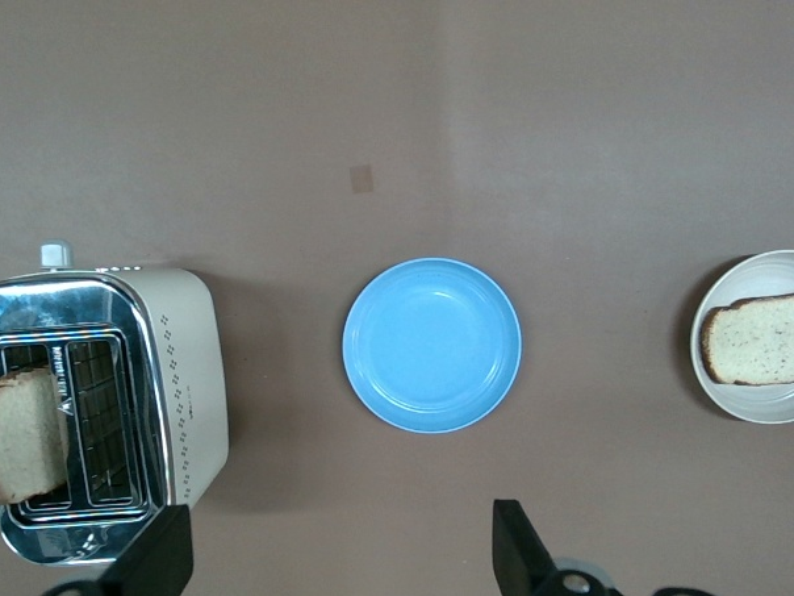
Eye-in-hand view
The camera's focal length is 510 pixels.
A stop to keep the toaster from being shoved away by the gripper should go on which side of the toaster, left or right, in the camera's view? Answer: Left
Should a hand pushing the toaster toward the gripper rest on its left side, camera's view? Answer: Yes
